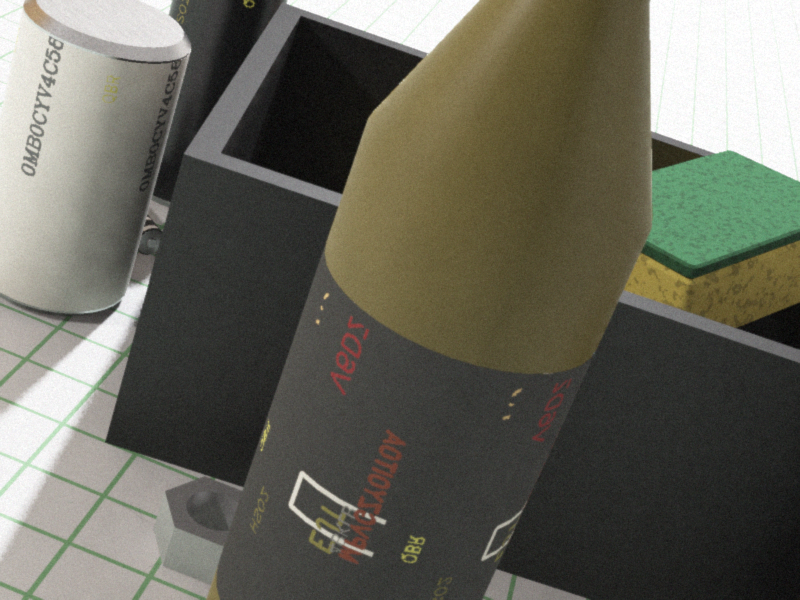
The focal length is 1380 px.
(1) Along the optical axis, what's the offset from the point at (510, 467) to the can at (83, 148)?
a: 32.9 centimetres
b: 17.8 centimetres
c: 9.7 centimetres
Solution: b
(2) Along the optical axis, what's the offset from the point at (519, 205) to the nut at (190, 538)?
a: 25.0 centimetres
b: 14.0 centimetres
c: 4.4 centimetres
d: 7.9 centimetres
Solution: b
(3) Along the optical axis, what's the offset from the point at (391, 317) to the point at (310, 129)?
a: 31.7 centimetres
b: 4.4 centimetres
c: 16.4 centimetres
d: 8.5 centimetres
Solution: a
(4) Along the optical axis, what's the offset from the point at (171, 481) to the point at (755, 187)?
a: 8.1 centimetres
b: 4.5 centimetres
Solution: a
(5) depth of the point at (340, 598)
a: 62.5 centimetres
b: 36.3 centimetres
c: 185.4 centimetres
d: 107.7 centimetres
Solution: b
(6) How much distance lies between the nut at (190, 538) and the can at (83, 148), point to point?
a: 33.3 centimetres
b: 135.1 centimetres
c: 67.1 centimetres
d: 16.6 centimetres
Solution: d
